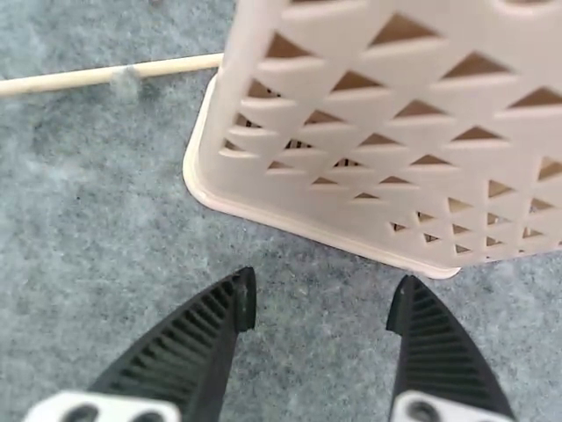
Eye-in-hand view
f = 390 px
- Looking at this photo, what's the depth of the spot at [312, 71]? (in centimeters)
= 8.1
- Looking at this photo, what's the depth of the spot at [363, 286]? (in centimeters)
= 17.3
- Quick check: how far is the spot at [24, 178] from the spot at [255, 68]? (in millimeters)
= 108
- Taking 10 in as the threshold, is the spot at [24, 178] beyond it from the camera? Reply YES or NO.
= NO.
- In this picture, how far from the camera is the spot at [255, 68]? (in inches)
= 3.3
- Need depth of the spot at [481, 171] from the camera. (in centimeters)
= 10.3
